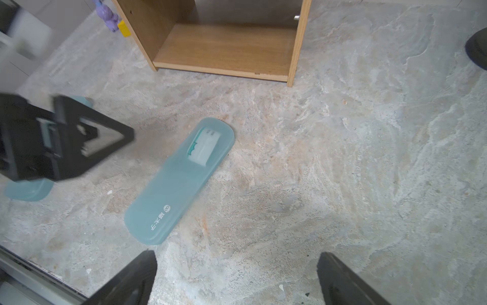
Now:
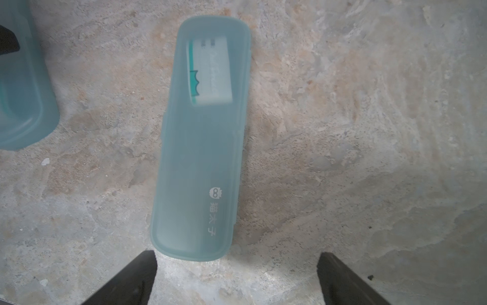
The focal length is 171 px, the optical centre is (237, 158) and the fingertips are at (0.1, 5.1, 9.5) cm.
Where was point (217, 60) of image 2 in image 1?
[209, 142]
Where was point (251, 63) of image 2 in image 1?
[235, 144]
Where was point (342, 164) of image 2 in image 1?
[289, 209]
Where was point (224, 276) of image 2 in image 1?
[204, 280]
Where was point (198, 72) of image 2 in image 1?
[196, 144]
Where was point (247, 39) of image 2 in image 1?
[231, 134]
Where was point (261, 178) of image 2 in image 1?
[236, 213]
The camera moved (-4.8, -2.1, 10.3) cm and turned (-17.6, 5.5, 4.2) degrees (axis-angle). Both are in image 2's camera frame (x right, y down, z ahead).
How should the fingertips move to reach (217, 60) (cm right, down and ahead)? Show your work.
Same point in image 1: (209, 142)
Lens distortion: small, but non-square pixels can throw off triangulation
Estimated depth ~ 17.4 cm
Right of the camera ~ -2.0 cm
Down from the camera ~ -9.3 cm
From the fingertips = (right, down, depth) - fingertips = (-2.0, -9.3, 17.4) - (0.1, 5.1, 9.5) = (-2.1, -14.4, 7.9) cm
Between the fingers? no
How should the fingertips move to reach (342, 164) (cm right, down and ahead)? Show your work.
Same point in image 1: (289, 209)
Lens distortion: small
With the camera's turn undone = (289, 209) rotated by (17.6, -5.5, -4.2) degrees = (271, 151)
Disparity in x = 271 - 342 = -71 px
Pixels from centre = 271 - 237 = 34 px
Depth = (focal length * move right - pixels from centre * move ahead) / disparity = (171 * (-4.8) - 34 * 10.3) / (-71) = (-820.8 - 350.2) / (-71) = -1171 / (-71) = 16.5 cm
Right of the camera = (x - centre x) * depth / focal length = (342 - 237) * 16.5 / 171 = 10.1 cm
Down from the camera = (y - centre y) * depth / focal length = (164 - 158) * 16.5 / 171 = 0.6 cm
From the fingertips = (right, down, depth) - fingertips = (10.1, 0.6, 16.5) - (0.1, 5.1, 9.5) = (10.0, -4.5, 7.0) cm
Between the fingers? no
